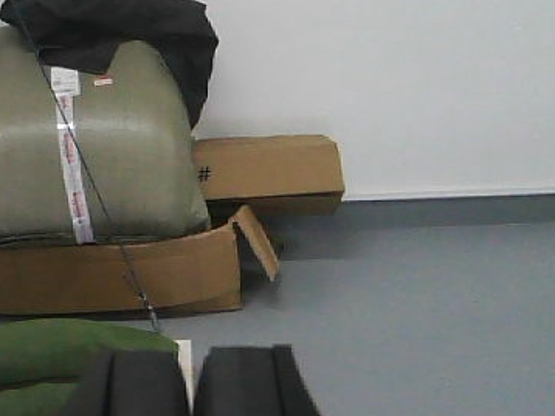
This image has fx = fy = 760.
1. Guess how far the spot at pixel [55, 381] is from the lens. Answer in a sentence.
The spot at pixel [55, 381] is at a depth of 1.56 m.
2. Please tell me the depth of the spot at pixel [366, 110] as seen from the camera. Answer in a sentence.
The spot at pixel [366, 110] is at a depth of 2.50 m.
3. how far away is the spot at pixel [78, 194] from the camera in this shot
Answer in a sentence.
The image puts the spot at pixel [78, 194] at a depth of 1.87 m.
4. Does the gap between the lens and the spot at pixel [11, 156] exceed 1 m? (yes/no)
yes
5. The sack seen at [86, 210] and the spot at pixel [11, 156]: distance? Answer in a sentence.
Going straight from the sack seen at [86, 210] to the spot at pixel [11, 156] covers 0.23 m.
